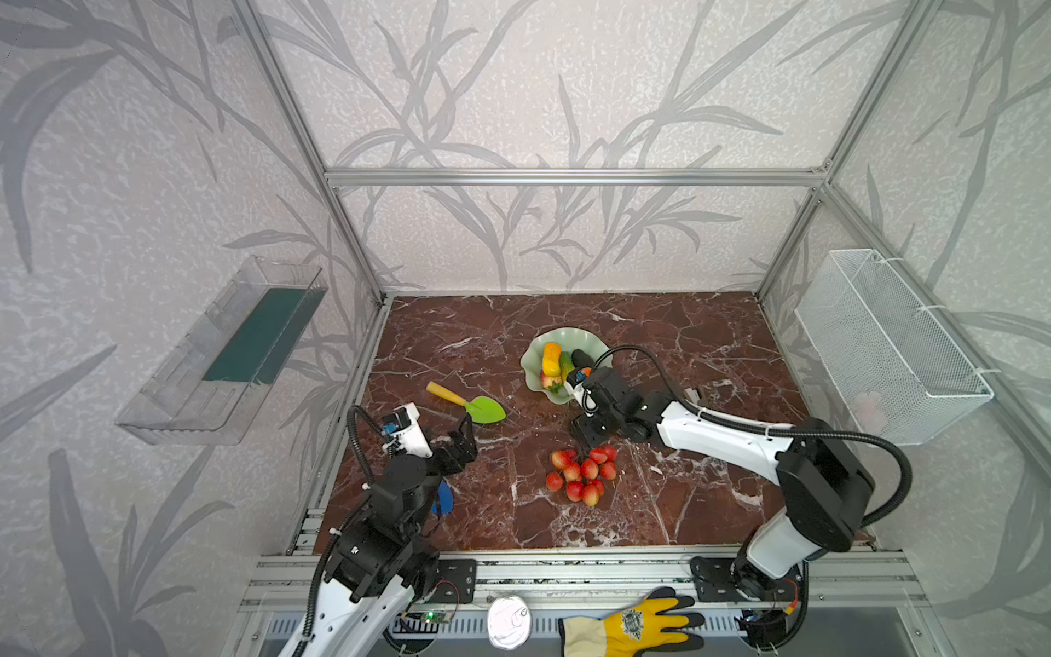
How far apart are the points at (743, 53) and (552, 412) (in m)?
0.856
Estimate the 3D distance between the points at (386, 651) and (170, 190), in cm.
81.3
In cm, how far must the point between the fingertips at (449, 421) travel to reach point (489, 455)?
20.4
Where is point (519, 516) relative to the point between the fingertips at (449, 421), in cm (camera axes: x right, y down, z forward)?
12.4, 21.3, 8.0
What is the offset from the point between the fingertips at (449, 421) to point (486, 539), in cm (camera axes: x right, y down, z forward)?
6.0, 24.8, 5.6
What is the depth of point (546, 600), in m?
0.749
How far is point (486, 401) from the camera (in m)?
0.997
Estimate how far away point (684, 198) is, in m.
1.045
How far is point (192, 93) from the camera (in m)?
0.637
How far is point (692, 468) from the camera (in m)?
0.900
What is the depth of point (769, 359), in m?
1.092
